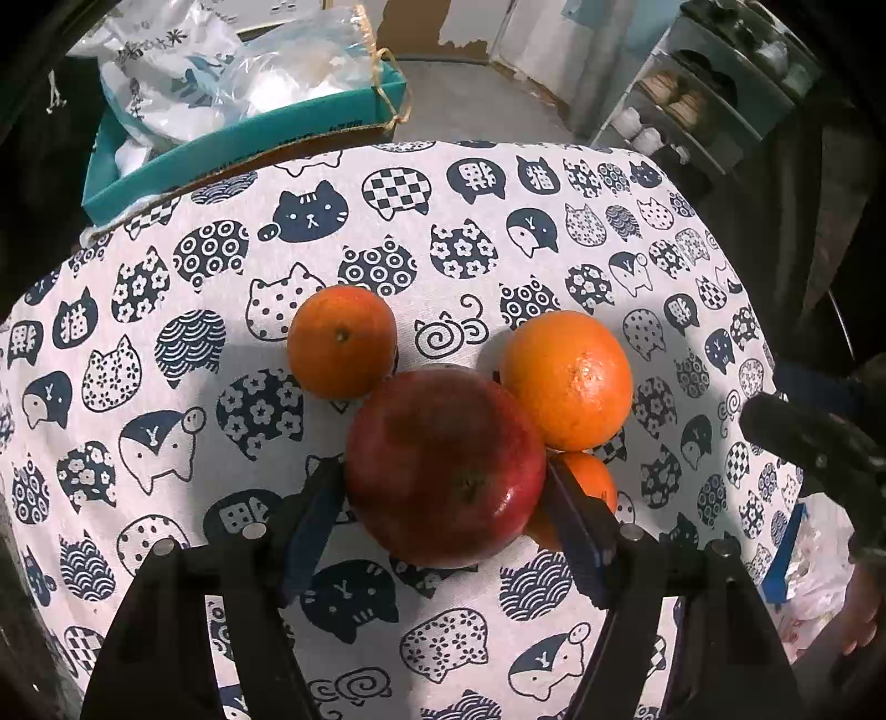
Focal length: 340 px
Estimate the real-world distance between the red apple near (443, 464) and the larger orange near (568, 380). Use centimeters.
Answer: 5.8 cm
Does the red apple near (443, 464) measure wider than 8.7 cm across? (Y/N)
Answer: N
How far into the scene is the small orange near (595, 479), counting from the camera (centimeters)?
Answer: 12.3 cm
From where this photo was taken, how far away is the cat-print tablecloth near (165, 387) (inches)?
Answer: 4.6 in
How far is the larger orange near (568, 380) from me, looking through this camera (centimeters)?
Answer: 11.6 cm
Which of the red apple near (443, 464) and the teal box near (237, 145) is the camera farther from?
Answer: the teal box
